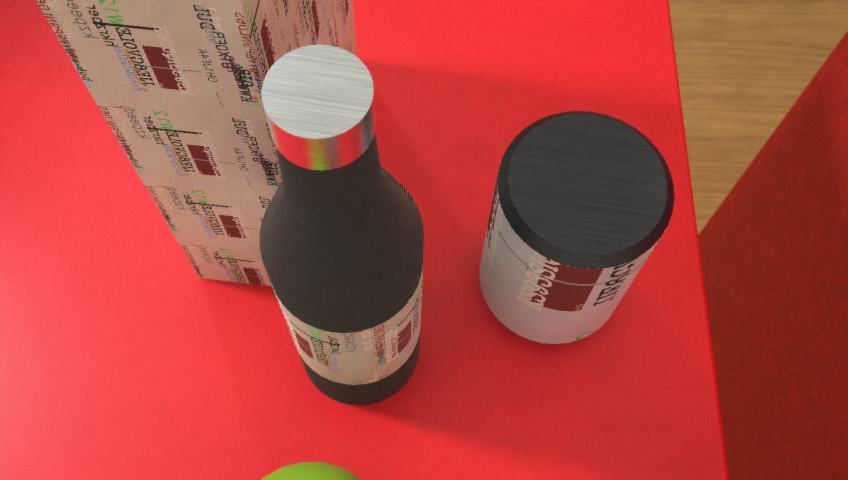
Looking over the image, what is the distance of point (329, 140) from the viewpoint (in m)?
0.229

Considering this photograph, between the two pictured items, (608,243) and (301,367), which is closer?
(608,243)

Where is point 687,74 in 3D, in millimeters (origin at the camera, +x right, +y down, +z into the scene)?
(453, -285, 1501)

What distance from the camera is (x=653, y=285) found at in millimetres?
461

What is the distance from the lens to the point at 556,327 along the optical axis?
1.371 ft

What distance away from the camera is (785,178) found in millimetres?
780

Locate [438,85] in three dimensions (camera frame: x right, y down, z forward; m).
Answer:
(0.008, -0.090, 0.510)

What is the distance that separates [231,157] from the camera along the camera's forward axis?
33.2cm

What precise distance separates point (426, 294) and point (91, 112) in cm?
22.1

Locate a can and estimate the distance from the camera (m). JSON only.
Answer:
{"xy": [572, 224], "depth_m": 0.353}

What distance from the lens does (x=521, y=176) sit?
0.361 meters

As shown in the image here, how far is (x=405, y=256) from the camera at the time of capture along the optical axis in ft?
1.000

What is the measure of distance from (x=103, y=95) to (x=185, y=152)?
0.040 meters

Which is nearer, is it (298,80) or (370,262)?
(298,80)

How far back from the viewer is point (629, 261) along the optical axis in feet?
1.155

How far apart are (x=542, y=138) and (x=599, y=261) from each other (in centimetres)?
5.9

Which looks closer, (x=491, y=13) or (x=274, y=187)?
(x=274, y=187)
